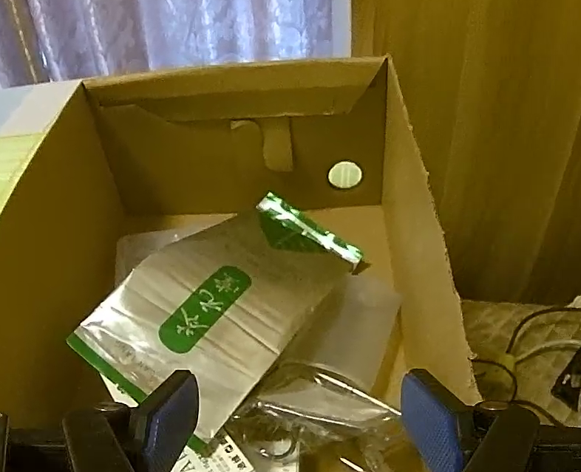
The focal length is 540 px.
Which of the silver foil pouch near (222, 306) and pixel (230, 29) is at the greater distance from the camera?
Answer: pixel (230, 29)
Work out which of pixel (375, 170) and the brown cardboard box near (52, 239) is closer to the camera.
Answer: the brown cardboard box near (52, 239)
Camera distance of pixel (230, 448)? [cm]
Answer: approximately 23.7 centimeters
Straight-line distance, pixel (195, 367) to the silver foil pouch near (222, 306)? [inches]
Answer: approximately 1.4 inches
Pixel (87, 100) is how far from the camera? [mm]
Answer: approximately 356 millimeters
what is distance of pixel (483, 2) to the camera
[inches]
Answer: approximately 21.2 inches
